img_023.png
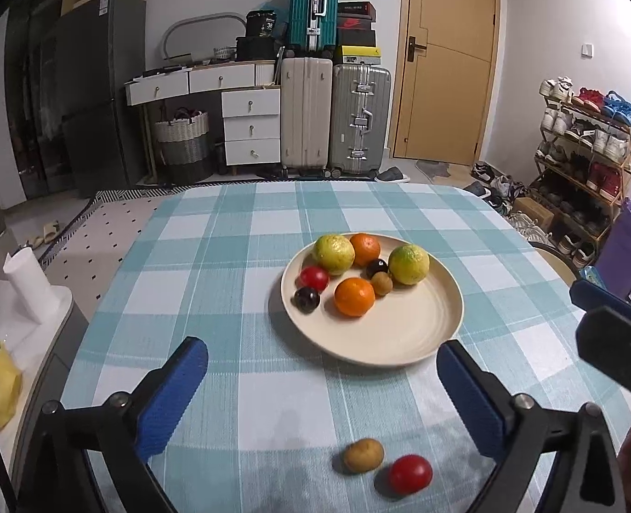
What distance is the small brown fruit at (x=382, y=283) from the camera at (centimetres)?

30.1 cm.

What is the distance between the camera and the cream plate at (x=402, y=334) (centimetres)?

27.1 cm.

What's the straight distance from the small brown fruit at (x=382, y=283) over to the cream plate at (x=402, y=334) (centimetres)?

6.1 cm.

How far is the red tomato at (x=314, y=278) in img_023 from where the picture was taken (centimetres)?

30.0 cm.

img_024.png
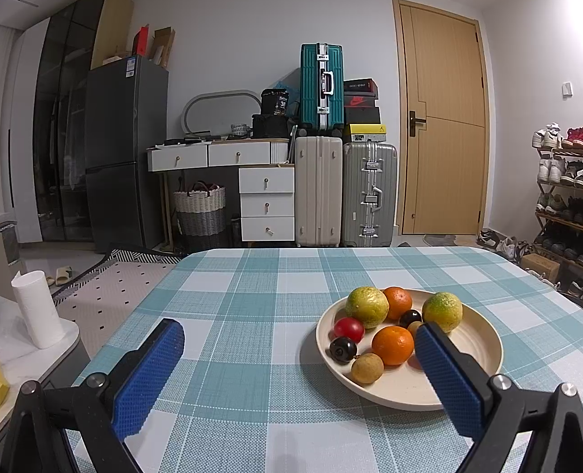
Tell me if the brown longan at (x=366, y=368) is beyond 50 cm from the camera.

No.

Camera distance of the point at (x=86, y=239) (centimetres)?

192.4 cm.

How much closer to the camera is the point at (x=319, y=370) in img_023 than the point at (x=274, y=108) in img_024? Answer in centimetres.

138.3 cm.

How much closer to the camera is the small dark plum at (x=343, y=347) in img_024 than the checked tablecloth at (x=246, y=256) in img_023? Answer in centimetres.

13.0 cm.

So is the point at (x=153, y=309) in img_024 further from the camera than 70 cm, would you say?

No.

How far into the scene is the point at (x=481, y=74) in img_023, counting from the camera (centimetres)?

177.7 cm.

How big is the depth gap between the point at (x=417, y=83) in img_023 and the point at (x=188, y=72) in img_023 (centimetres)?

60.5 cm.

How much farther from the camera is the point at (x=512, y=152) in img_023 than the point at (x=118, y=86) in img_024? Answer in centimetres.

39.7 cm.

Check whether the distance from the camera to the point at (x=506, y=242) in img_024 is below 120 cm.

No.

